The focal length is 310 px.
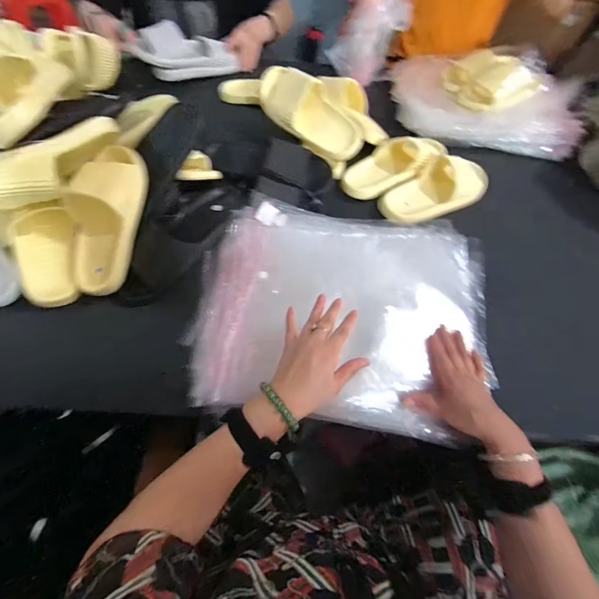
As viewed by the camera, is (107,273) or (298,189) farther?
(298,189)

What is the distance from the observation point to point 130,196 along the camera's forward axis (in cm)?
50.4

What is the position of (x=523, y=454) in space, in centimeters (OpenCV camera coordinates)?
(26.7, 18.5, 37.3)

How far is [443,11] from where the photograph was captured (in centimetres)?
89.0

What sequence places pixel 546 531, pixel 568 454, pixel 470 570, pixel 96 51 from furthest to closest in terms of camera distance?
pixel 568 454, pixel 96 51, pixel 470 570, pixel 546 531

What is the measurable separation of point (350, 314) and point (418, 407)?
16.5cm

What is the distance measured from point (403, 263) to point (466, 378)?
0.720 ft

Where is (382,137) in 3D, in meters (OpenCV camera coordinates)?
(0.189, -0.371, 0.716)

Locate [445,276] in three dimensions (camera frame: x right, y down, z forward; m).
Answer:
(0.253, -0.040, 0.542)

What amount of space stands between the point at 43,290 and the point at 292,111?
564mm

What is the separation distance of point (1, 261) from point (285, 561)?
589 millimetres

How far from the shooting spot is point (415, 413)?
0.441 m

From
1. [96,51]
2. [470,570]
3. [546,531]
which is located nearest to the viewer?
[546,531]

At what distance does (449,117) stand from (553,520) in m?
0.780

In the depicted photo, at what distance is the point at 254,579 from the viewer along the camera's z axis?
247 mm

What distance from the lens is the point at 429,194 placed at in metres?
0.649

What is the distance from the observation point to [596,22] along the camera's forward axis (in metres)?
1.760

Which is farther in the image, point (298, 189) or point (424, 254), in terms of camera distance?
point (298, 189)

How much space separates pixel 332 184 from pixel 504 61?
0.534 meters

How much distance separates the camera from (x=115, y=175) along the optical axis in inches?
19.71

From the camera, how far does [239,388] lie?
16.92 inches

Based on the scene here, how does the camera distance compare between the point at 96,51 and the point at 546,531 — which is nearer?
the point at 546,531

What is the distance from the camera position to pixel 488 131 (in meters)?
0.736
